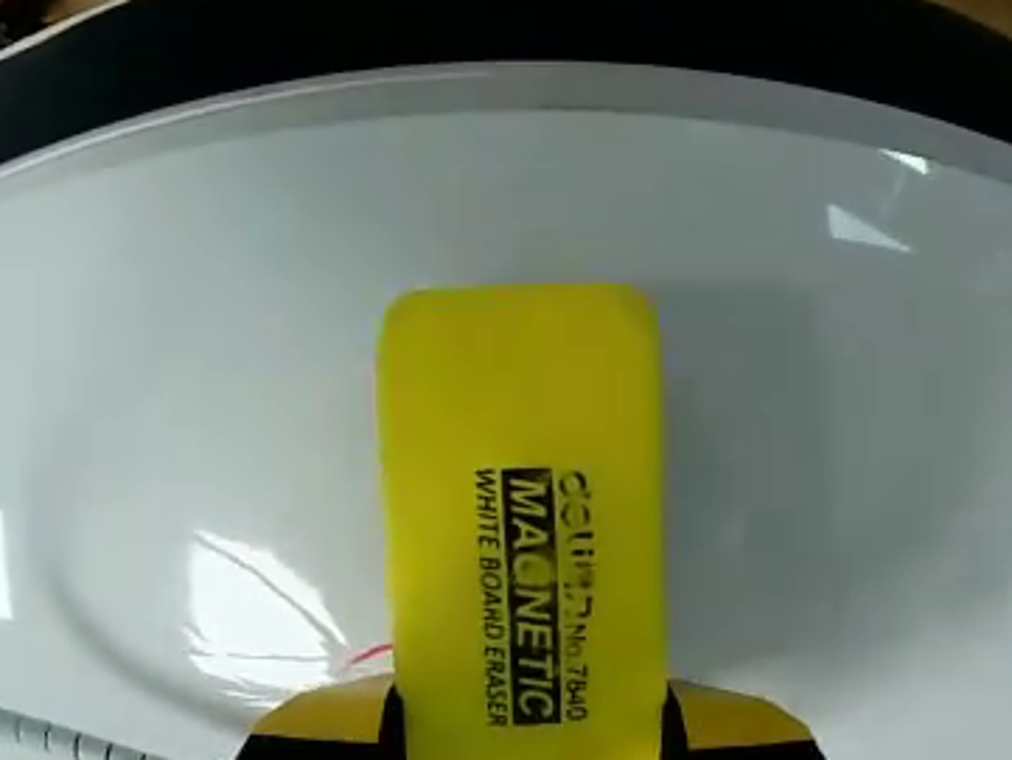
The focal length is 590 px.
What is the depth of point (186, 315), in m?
0.131
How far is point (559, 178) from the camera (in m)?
0.131
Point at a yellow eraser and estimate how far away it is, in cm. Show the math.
Location: (514, 391)
Edge pixels: (390, 575), (662, 569)
Span in pixels = √((662 - 390)² + (575 - 569)²) = 272 px
Physical span ≈ 4.3 cm
Depth = focal length × physical span / span in pixels = 590 × 4.3 / 272 = 9.3 cm
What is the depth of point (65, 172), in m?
0.132
